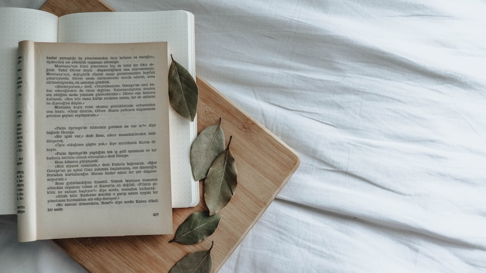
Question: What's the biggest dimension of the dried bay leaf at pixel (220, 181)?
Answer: Roughly 86 millimetres

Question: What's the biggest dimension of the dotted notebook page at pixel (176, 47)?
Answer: Roughly 219 millimetres

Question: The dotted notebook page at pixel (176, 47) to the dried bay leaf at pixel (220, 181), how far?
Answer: Roughly 152 millimetres

